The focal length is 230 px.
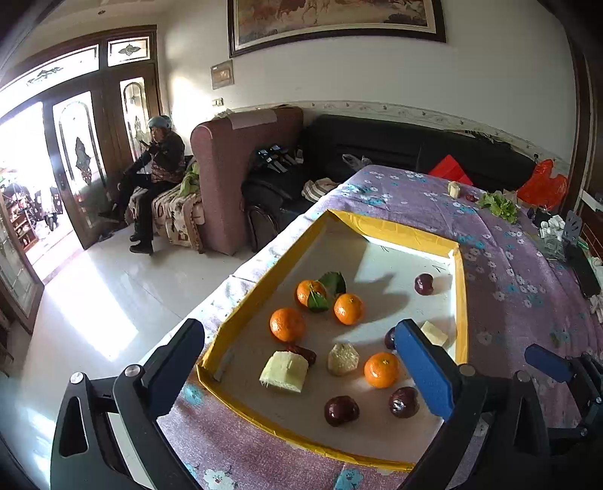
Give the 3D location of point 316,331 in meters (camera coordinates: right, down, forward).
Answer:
(0.017, 0.085, 0.243)

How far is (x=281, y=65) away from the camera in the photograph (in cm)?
150.4

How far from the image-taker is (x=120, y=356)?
923 mm

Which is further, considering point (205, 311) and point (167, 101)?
point (167, 101)

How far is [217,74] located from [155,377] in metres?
2.685

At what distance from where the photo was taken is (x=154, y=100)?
2.079 meters

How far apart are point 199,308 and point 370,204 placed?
0.400 metres

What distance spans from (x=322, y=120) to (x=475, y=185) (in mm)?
1165

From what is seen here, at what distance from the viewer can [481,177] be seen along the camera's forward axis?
3.619ft

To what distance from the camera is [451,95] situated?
3.564 feet

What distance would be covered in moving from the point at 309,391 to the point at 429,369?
5.97 inches

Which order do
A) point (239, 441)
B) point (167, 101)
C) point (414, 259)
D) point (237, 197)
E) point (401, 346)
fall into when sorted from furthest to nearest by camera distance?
point (167, 101)
point (237, 197)
point (414, 259)
point (239, 441)
point (401, 346)

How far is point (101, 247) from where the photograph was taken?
1.849 meters

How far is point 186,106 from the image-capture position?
85.56 inches

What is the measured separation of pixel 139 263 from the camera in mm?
1574

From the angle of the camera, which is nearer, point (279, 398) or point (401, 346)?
point (401, 346)

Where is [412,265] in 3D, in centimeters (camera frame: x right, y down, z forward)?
(17.0, 1.8, 32.1)

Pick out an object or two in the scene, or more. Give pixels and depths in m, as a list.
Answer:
- shallow yellow-rimmed tray (461, 287): 0.237 m
- dark date (305, 352): 0.207 m
- black sofa (377, 147): 1.374 m
- seated person (158, 177): 1.744 m
